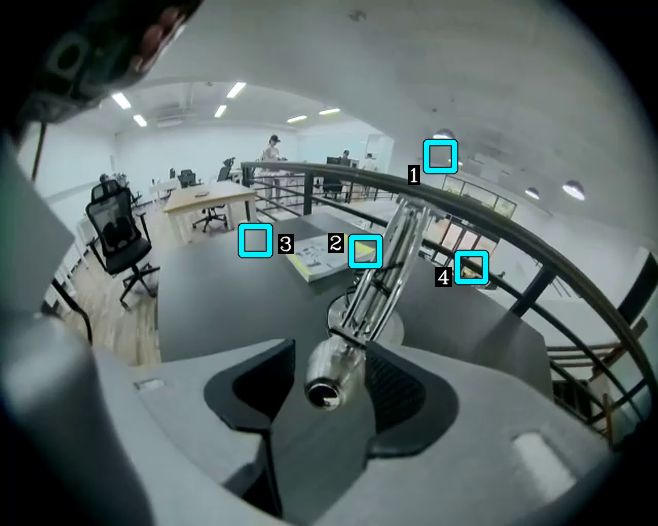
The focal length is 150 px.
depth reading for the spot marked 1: 482 cm
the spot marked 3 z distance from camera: 54 cm
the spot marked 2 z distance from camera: 51 cm
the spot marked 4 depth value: 54 cm
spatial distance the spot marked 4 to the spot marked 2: 50 cm
